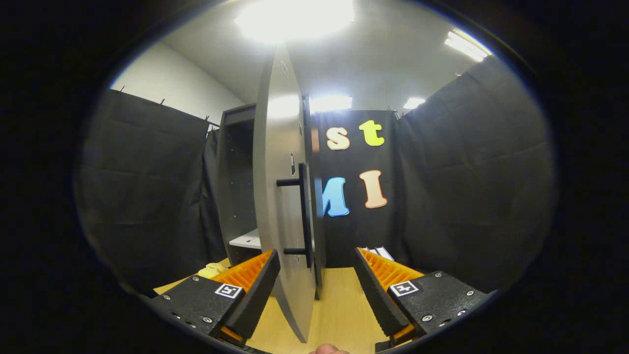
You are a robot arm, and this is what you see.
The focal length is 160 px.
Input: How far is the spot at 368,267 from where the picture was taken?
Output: 106 millimetres
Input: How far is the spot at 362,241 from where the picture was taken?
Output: 1030 millimetres
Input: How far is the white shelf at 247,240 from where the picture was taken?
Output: 581 millimetres
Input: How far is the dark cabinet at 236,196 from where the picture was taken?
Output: 649 millimetres
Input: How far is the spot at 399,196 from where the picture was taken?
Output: 1062 millimetres
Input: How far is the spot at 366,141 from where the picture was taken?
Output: 1176 millimetres
